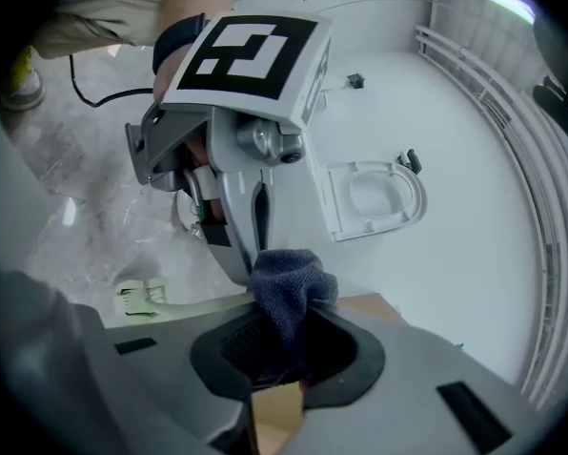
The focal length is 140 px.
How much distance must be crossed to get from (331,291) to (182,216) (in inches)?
18.07

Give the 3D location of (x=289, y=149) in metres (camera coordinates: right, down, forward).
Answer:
(0.003, -0.057, 0.097)

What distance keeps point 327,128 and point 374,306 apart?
129.6 centimetres

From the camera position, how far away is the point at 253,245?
103 millimetres

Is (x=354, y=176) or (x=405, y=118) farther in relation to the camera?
(x=405, y=118)

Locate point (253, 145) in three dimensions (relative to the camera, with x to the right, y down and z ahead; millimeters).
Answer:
(-16, -42, 67)

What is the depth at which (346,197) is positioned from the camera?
600mm

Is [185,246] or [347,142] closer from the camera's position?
[185,246]

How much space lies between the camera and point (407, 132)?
0.776m

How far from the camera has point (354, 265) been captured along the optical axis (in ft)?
2.650

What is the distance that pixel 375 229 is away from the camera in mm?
542

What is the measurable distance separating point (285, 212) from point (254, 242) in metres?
0.186

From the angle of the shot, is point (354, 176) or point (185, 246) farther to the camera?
point (354, 176)

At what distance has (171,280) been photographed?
0.339 metres

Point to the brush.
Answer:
[142, 295]

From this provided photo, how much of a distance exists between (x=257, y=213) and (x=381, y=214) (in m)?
0.675

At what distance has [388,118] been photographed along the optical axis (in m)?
0.850

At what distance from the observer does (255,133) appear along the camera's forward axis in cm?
6.3
